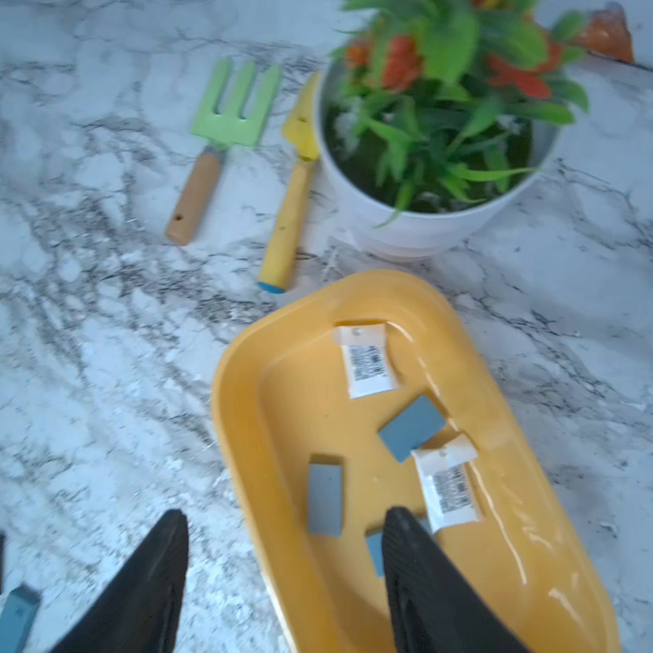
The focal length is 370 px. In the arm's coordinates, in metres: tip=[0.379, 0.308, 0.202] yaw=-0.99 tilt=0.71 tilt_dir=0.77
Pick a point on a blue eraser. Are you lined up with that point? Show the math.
Blue eraser: at (24, 599)
Where the gripper would land if lowered straight down: (318, 456)
Error right in the image ≈ -0.239 m
Error up in the image ≈ -0.109 m
Image right, in the arm's axes = (cos(yaw), sin(yaw)) = (cos(-0.99), sin(-0.99)) = (0.549, -0.836)
Image up, in the arm's axes = (-sin(yaw), cos(yaw)) = (0.836, 0.549)
Move = error right · image right + error up · image up = -0.239 · (0.549, -0.836) + (-0.109) · (0.836, 0.549) = (-0.222, 0.140) m
Goal = tip + move = (0.379, 0.308) + (-0.222, 0.140) = (0.157, 0.448) m
Length of the move = √((-0.222)² + 0.140²) = 0.262 m
Lined up (within 0.02 m)? 0.262 ≥ 0.02, so no
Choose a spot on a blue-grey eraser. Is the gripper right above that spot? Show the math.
Blue-grey eraser: at (416, 425)
Where the gripper would land if lowered straight down: (318, 456)
Error right in the image ≈ 0.071 m
Error up in the image ≈ 0.023 m
Image right, in the arm's axes = (cos(yaw), sin(yaw)) = (cos(-0.99), sin(-0.99)) = (0.549, -0.836)
Image up, in the arm's axes = (-sin(yaw), cos(yaw)) = (0.836, 0.549)
Move = error right · image right + error up · image up = 0.071 · (0.549, -0.836) + 0.023 · (0.836, 0.549) = (0.058, -0.047) m
Goal = tip + move = (0.379, 0.308) + (0.058, -0.047) = (0.437, 0.261) m
Length of the move = √(0.058² + (-0.047)²) = 0.075 m
Lined up (within 0.02 m)? 0.075 ≥ 0.02, so no
